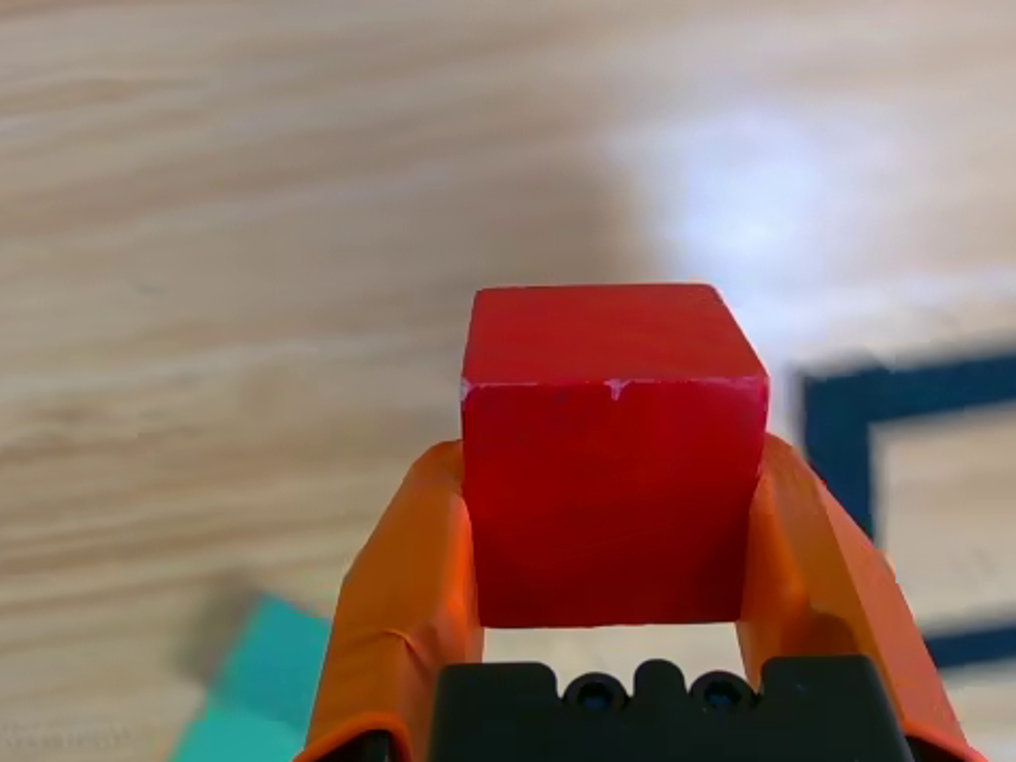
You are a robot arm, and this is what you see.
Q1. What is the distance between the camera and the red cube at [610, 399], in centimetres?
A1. That's 10.6 cm.

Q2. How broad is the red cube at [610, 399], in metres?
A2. Approximately 0.038 m.

